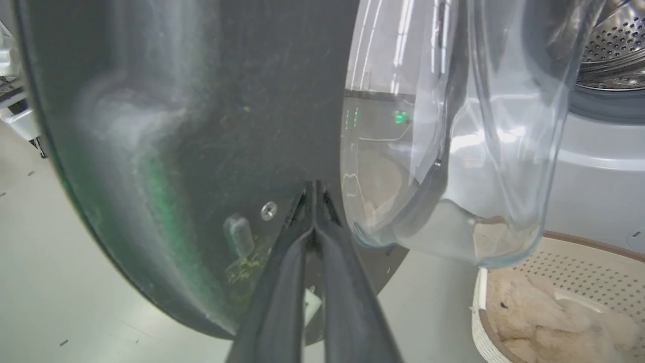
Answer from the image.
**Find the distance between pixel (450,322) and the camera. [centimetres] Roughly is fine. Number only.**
48

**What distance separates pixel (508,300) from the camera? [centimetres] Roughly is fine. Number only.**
38

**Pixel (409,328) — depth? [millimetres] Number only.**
488

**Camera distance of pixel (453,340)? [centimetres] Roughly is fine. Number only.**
46

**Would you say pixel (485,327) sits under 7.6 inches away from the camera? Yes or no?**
No

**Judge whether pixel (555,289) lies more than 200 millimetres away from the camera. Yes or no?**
Yes

